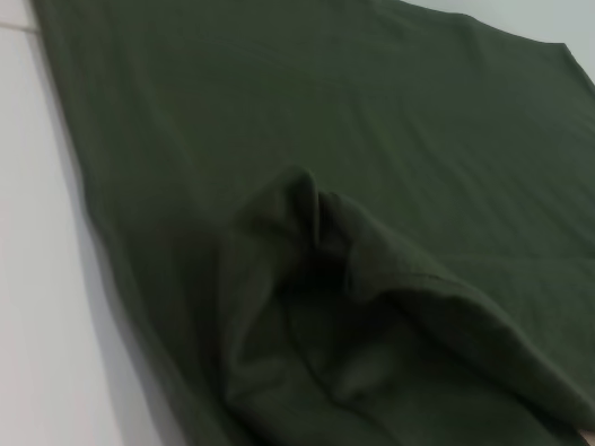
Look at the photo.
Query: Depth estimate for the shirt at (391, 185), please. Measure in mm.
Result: 358
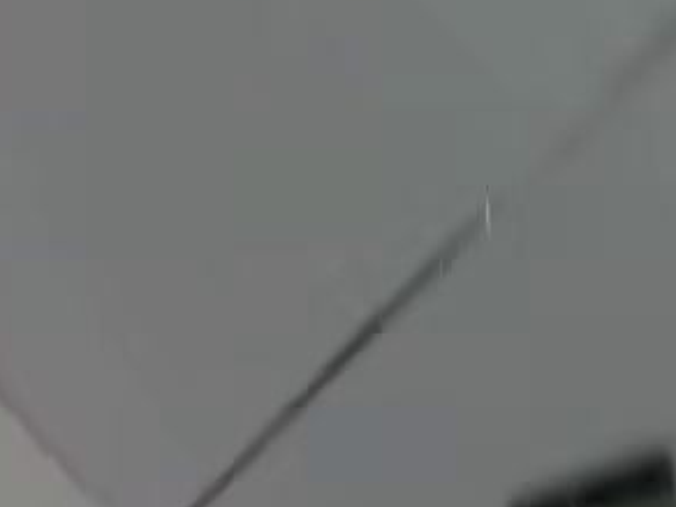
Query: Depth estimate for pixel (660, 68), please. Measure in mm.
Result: 816
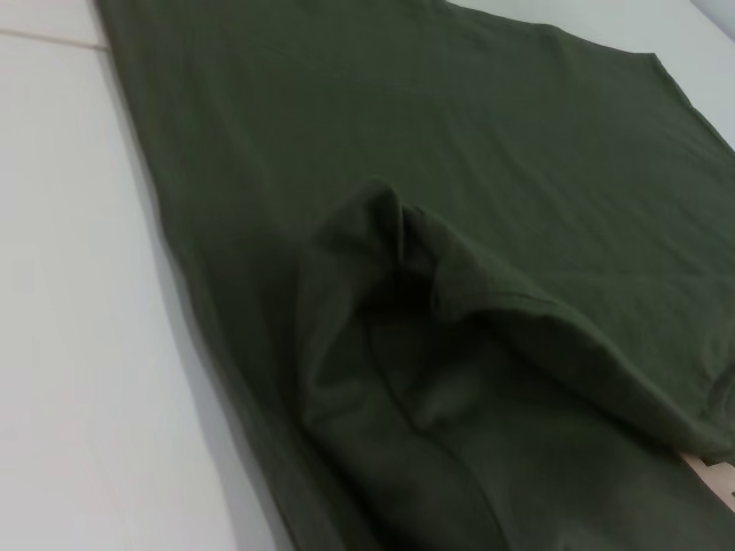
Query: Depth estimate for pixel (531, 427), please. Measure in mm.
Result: 257
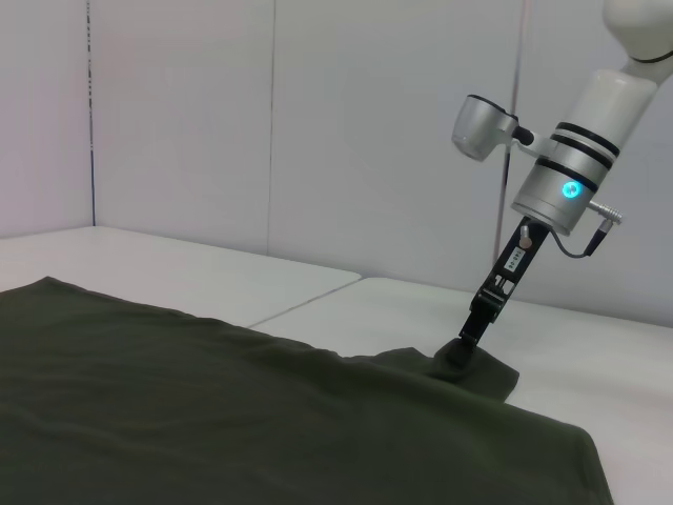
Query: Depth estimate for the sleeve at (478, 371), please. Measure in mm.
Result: 604
